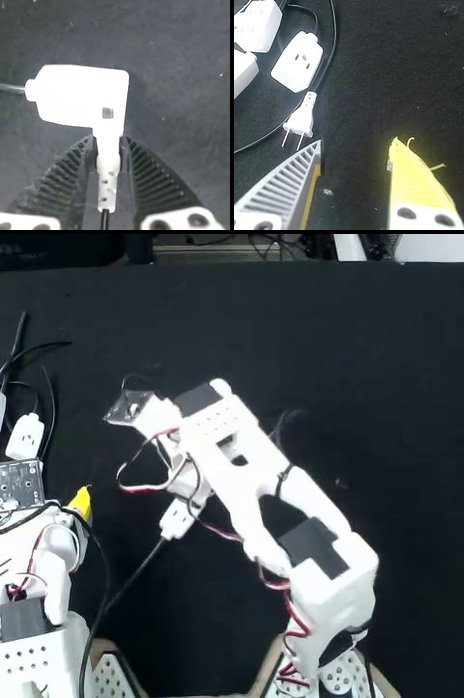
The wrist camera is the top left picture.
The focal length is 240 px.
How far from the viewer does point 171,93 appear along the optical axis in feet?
0.442

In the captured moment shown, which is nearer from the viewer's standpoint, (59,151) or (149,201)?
(149,201)

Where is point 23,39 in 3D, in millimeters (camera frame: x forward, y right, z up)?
(127, -48, 40)

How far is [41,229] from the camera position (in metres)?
0.076

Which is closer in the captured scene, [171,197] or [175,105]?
[171,197]

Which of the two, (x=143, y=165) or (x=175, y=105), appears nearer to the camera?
(x=143, y=165)

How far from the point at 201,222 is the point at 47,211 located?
0.165 feet

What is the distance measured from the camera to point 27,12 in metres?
0.119

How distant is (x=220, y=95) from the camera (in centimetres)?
13.3

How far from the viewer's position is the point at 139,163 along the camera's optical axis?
0.108 meters

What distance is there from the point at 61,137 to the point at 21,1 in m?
0.082

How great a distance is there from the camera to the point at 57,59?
130 millimetres

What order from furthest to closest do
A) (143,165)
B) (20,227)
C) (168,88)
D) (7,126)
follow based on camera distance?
(7,126) > (168,88) > (143,165) > (20,227)

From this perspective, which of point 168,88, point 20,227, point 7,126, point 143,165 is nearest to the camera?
point 20,227

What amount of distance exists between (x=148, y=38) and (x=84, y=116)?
5.1cm

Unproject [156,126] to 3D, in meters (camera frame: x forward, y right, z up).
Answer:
(0.147, 0.026, -0.007)

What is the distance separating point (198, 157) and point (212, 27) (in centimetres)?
8.2

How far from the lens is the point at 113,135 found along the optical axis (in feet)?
0.396

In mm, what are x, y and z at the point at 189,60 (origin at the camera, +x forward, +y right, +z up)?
(124, 39, 28)

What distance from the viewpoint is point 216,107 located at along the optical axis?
0.136 m

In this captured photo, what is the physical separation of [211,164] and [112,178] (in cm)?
7.4

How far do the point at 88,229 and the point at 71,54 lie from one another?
152 mm

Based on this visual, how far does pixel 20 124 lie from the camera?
0.156 metres
